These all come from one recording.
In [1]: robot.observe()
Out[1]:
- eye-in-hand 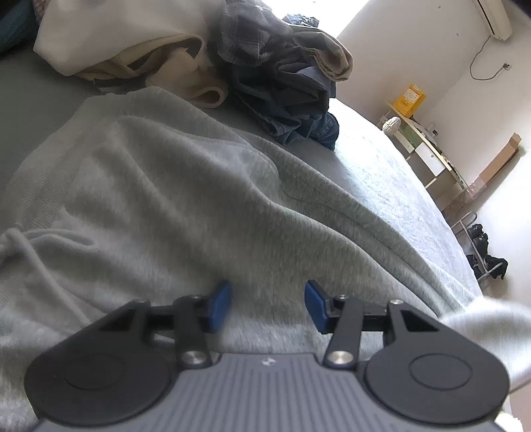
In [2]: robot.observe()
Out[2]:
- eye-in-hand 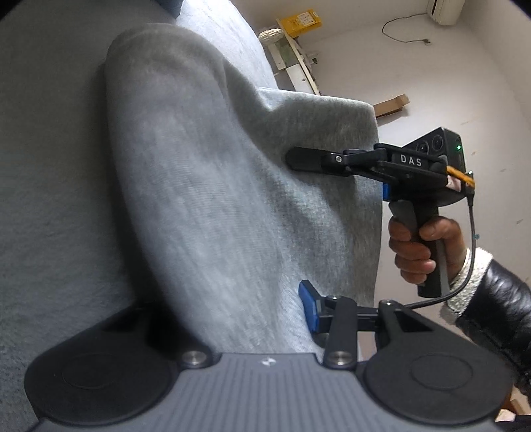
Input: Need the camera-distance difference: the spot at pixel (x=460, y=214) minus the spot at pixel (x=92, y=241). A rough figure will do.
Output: 1.49 m
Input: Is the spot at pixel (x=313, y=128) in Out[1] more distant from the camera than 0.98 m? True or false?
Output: False
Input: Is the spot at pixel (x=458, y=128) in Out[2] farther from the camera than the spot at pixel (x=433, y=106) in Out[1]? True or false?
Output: False
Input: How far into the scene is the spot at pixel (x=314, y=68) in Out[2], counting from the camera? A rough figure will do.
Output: 1.83 m
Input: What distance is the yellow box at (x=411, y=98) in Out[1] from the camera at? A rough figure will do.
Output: 1.60 m
